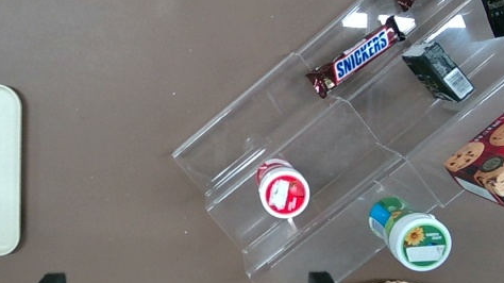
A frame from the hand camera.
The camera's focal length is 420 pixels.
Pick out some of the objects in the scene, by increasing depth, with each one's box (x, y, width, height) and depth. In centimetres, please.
1. white jar green label: [369, 197, 82, 74]; 37.4 cm
2. white jar red label: [256, 160, 53, 58]; 41.1 cm
3. chocolate candy bar: [402, 43, 72, 59]; 48.7 cm
4. chocolate candy bar: [306, 16, 99, 82]; 52.4 cm

